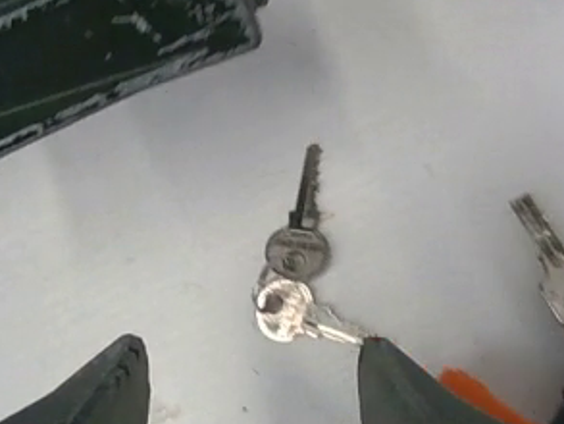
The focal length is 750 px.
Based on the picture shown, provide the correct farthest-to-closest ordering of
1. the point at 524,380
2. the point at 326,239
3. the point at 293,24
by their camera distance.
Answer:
1. the point at 293,24
2. the point at 326,239
3. the point at 524,380

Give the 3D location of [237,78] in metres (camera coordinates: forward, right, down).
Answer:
(0.257, -0.015, -0.045)

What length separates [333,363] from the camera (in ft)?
0.738

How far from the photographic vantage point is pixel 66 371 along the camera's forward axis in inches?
9.71

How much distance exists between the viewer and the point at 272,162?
24.6 centimetres

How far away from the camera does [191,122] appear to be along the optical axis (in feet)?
0.844

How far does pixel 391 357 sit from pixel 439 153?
117mm

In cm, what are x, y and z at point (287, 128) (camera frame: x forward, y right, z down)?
(24.7, 0.2, -2.7)

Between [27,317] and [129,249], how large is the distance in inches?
1.73

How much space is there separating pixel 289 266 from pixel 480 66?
8.5 centimetres

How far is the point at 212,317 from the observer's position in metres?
0.238

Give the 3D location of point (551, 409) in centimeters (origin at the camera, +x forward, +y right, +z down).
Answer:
(20.6, 7.5, 5.5)

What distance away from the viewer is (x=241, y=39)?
16.3 cm

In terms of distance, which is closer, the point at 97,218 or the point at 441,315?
the point at 441,315

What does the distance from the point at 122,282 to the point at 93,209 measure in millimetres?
29

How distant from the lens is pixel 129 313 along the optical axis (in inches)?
9.68

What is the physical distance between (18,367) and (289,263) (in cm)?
10.1

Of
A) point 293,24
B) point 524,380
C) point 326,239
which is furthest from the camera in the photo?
point 293,24

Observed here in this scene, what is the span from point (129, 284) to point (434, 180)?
0.104m

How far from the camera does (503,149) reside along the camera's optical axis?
0.748 feet

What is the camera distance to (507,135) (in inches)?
9.00

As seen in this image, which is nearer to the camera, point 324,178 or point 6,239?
point 324,178

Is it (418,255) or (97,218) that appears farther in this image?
(97,218)
